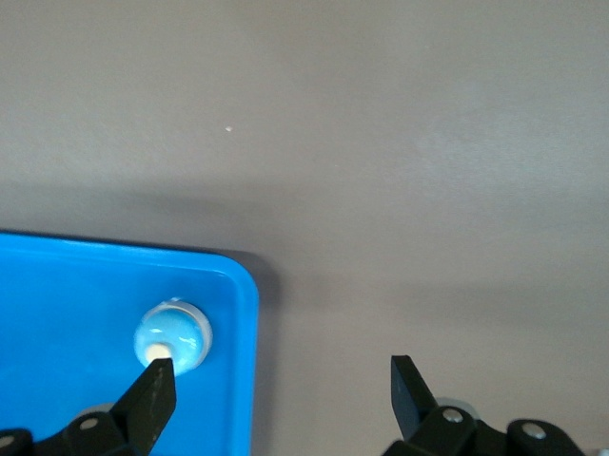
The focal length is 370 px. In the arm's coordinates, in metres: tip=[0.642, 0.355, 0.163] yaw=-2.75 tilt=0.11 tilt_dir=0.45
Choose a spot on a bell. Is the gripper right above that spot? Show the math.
Bell: pixel (171, 336)
Where the gripper would land: (312, 274)
Error right in the image: about -0.115 m
Error up in the image: about -0.046 m
Image right, in the arm's axes = (cos(yaw), sin(yaw)) = (cos(-2.75), sin(-2.75)) = (-0.924, -0.382)
Image up, in the arm's axes = (-sin(yaw), cos(yaw)) = (0.382, -0.924)
Move = error right * image right + error up * image up = -0.115 * (-0.924, -0.382) + (-0.046) * (0.382, -0.924) = (0.089, 0.086) m
New position = tip + move = (0.642, 0.355) + (0.089, 0.086) = (0.731, 0.441) m
Distance to move = sqrt(0.089^2 + 0.086^2) = 0.124 m
Lined up (within 0.02 m)? 0.124 >= 0.02, so no
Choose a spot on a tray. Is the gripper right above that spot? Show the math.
Tray: pixel (86, 313)
Where the gripper would land: (312, 274)
Error right in the image: about -0.215 m
Error up in the image: about -0.038 m
Image right, in the arm's axes = (cos(yaw), sin(yaw)) = (cos(-2.75), sin(-2.75)) = (-0.924, -0.382)
Image up, in the arm's axes = (-sin(yaw), cos(yaw)) = (0.382, -0.924)
Move = error right * image right + error up * image up = -0.215 * (-0.924, -0.382) + (-0.038) * (0.382, -0.924) = (0.184, 0.117) m
New position = tip + move = (0.642, 0.355) + (0.184, 0.117) = (0.826, 0.472) m
Distance to move = sqrt(0.184^2 + 0.117^2) = 0.218 m
Lined up (within 0.02 m)? 0.218 >= 0.02, so no
